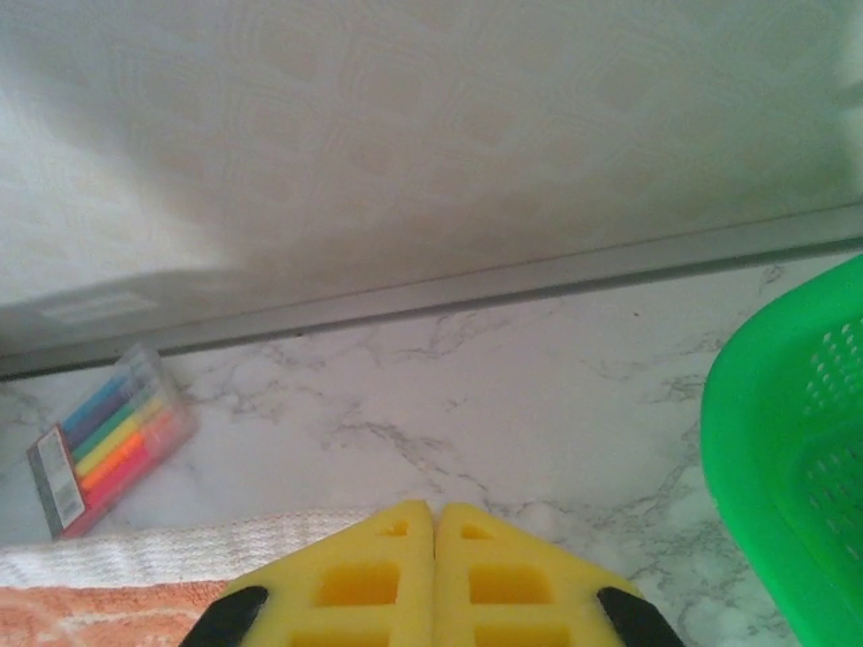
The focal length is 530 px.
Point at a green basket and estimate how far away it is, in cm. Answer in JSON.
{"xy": [784, 391], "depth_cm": 21.4}
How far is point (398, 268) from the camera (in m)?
0.388
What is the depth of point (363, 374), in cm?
37.2
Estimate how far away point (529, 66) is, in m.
0.225
